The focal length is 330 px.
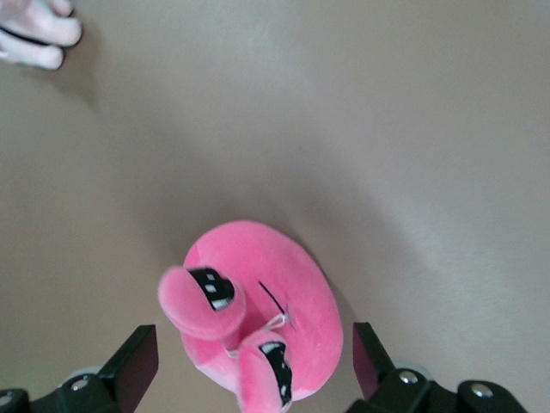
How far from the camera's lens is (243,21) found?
448 mm

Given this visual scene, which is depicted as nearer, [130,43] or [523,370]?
[523,370]

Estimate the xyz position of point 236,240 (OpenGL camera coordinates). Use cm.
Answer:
(-3.7, -3.0, -30.7)

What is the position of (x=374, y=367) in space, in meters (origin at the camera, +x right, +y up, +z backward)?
(0.034, -0.055, -0.114)

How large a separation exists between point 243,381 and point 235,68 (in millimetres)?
379

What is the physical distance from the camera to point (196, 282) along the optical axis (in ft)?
0.783

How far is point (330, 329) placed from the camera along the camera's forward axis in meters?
0.295

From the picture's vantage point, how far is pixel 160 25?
0.492 metres

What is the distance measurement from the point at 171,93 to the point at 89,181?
0.616 feet

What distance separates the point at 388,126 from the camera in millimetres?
379

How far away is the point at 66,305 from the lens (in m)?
0.506

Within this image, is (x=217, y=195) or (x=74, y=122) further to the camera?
(x=74, y=122)

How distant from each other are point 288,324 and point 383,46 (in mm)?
328

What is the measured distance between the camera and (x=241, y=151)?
0.434 metres

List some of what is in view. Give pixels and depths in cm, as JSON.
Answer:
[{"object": "pink toy", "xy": [262, 313], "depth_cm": 25.9}]

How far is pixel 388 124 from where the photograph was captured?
0.378 metres

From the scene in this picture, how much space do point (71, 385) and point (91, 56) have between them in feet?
1.875

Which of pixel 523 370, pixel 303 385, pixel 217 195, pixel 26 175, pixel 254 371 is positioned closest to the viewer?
pixel 254 371
